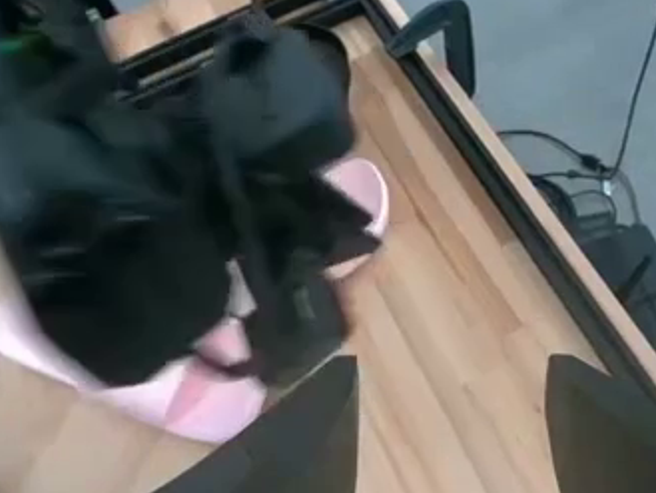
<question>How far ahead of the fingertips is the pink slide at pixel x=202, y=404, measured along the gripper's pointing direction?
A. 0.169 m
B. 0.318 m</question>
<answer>B.</answer>
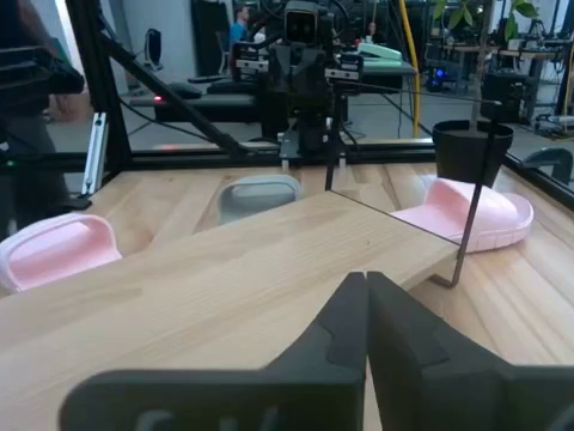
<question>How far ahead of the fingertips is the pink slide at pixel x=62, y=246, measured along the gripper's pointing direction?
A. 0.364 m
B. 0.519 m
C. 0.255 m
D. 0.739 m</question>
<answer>C.</answer>
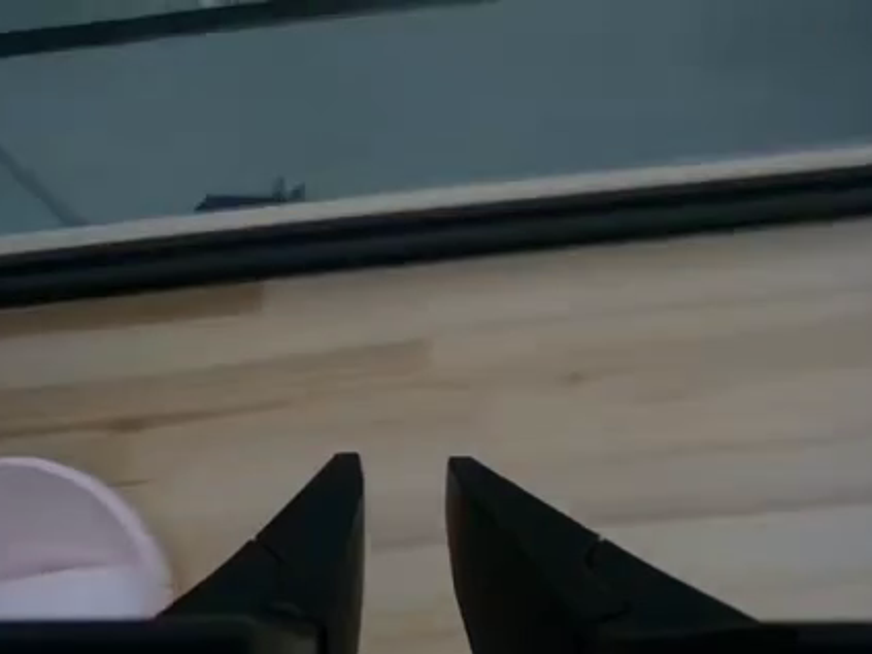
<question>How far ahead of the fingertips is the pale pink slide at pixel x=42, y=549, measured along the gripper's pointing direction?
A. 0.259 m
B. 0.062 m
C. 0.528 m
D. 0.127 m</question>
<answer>D.</answer>
